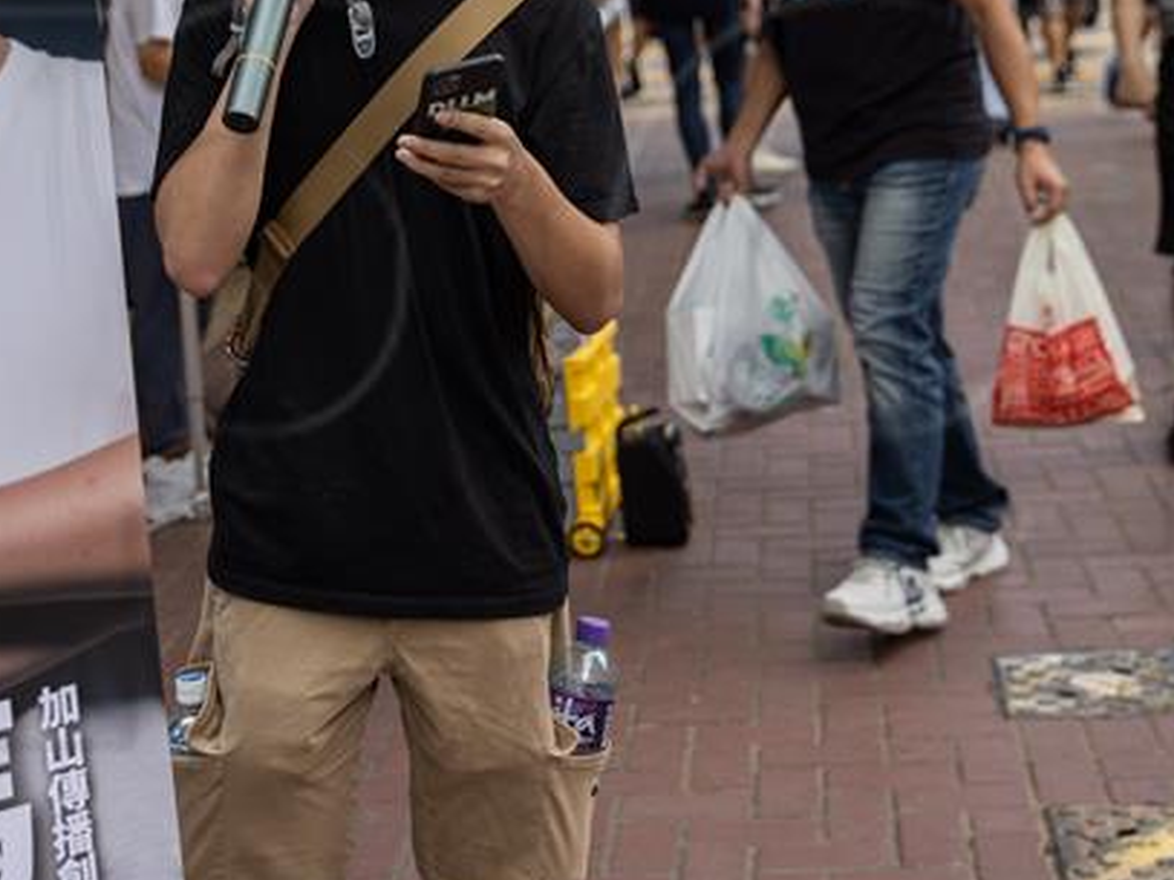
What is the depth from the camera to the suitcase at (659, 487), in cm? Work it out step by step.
Opposite edges: (648, 407), (658, 549)
Physical size across the view ≈ 35.9 cm
Size in the image = √((658 − 648)² + (549 − 407)²) = 142 px
Focal length ≈ 3080 px
Distance = focal length × physical size ÷ size in the image = 3080 × 35.9 ÷ 142 = 778.7 cm
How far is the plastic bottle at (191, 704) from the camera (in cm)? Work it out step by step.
Opposite edges: (192, 663), (190, 757)
Physical size across the view ≈ 11.1 cm
Size in the image = √((192 − 190)² + (757 − 663)²) = 94 px
Distance = focal length × physical size ÷ size in the image = 3080 × 11.1 ÷ 94 = 363.7 cm
